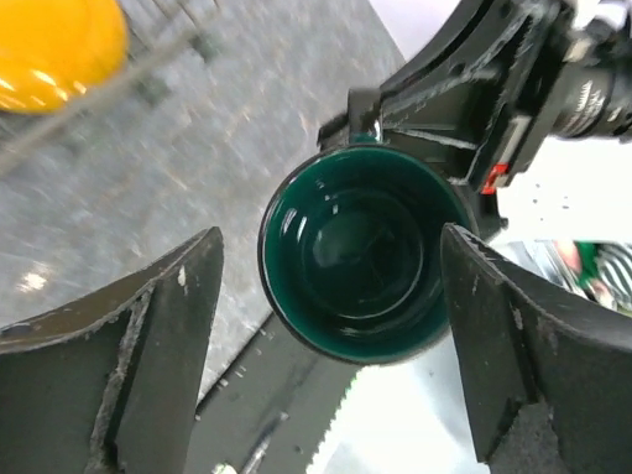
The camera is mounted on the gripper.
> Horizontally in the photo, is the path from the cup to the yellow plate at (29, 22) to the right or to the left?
left
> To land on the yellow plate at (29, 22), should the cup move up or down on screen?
up
